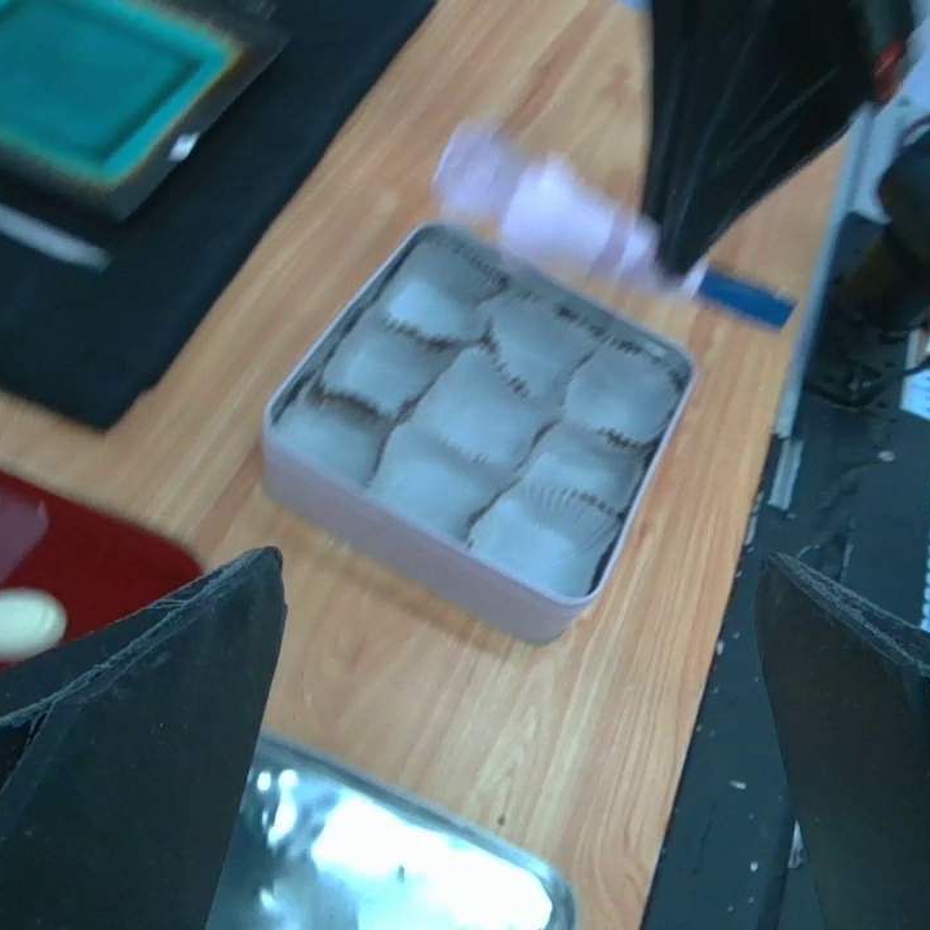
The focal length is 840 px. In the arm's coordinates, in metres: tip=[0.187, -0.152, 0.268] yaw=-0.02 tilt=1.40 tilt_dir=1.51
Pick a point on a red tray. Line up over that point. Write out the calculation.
Red tray: at (20, 537)
Spot straight below the gripper: (374, 798)
Gap right in the image ≈ -0.175 m
Gap up in the image ≈ 0.106 m
Image right, in the arm's axes = (cos(yaw), sin(yaw)) = (cos(-0.02), sin(-0.02)) = (1.000, -0.020)
Image up, in the arm's axes = (-sin(yaw), cos(yaw)) = (0.020, 1.000)
Move = gap right × image right + gap up × image up = -0.175 × (1.000, -0.020) + 0.106 × (0.020, 1.000) = (-0.173, 0.110) m
Goal = tip + move = (0.187, -0.152) + (-0.173, 0.110) = (0.014, -0.042) m
Length of the move = √((-0.173)² + 0.110²) = 0.205 m
Lined up to begin with (within 0.02 m)? 0.205 ≥ 0.02, so no
